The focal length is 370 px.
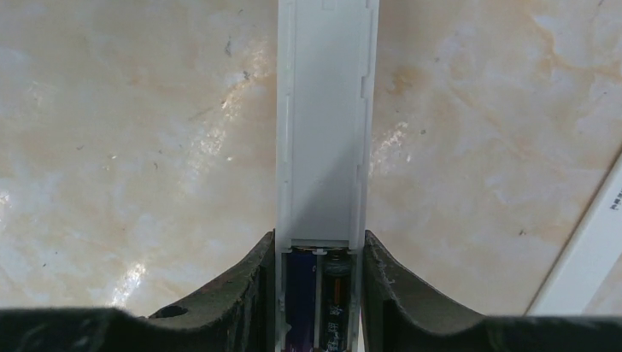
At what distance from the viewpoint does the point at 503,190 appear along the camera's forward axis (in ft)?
0.552

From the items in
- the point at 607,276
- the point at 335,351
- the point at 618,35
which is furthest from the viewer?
the point at 607,276

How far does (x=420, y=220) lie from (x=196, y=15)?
0.129 meters

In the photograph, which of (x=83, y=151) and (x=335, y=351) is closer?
(x=335, y=351)

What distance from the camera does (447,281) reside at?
18.4 centimetres

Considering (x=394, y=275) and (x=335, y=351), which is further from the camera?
(x=335, y=351)

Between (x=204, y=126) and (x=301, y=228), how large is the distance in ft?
0.226

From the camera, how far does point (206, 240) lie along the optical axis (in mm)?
173

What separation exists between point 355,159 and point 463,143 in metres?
0.075

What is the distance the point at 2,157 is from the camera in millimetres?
159

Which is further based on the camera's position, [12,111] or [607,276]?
[607,276]

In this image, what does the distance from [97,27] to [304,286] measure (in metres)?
0.123

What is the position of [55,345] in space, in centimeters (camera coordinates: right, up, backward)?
(-2.2, -1.5, -3.3)

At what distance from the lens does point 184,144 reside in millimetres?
159

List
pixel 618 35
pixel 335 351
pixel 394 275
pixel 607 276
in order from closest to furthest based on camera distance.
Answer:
pixel 394 275 → pixel 335 351 → pixel 618 35 → pixel 607 276

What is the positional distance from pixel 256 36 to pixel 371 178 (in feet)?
0.249

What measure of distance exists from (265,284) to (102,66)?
114 mm

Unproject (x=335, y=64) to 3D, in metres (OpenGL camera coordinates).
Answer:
(0.007, 0.032, -0.106)

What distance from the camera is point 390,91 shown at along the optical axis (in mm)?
153

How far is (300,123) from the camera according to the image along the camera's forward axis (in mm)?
109

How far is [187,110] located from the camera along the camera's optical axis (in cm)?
15.4

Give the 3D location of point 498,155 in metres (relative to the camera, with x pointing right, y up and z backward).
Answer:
(0.085, 0.010, -0.163)

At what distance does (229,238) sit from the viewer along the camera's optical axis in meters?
0.173
